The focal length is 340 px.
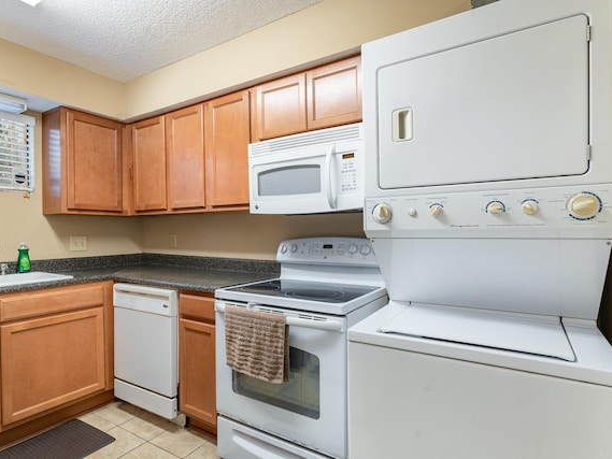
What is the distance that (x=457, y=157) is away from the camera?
109 centimetres

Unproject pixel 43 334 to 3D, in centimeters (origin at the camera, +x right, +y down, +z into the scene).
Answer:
(-153, 61, 200)

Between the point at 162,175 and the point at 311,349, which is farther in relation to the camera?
the point at 162,175

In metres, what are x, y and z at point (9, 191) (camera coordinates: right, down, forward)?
(-2.05, -0.26, 2.38)

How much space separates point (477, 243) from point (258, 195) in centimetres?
125

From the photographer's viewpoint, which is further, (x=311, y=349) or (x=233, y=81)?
(x=233, y=81)

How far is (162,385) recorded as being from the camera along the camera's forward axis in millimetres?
2058

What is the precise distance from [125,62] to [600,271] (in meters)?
2.91

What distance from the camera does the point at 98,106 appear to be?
260 cm

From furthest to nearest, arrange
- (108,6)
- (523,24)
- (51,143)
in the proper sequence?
(51,143) → (108,6) → (523,24)

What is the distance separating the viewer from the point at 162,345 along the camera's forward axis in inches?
81.3

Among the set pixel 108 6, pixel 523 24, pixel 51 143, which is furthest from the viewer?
pixel 51 143

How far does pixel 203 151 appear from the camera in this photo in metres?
2.36

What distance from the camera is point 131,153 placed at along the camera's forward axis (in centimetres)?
280

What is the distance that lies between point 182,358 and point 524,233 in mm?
1848

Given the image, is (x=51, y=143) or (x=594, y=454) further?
(x=51, y=143)

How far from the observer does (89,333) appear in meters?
2.22

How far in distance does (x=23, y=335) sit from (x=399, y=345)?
2089mm

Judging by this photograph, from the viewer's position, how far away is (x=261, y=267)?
8.04ft

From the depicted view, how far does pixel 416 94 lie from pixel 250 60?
51.6 inches

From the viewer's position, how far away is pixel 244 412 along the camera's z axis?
5.45 ft

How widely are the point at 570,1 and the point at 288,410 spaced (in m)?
1.74

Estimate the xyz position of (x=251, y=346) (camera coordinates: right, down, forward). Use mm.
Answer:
(-251, 538, 1577)
